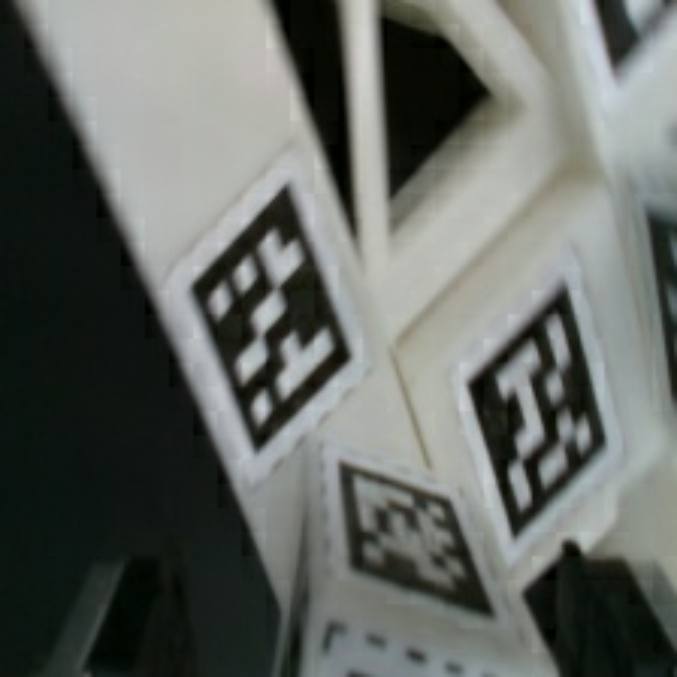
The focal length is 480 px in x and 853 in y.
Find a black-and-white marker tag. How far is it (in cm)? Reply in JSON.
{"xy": [270, 333], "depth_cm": 8.1}
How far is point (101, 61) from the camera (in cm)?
7.3
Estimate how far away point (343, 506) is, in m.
0.071
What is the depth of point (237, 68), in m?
0.074
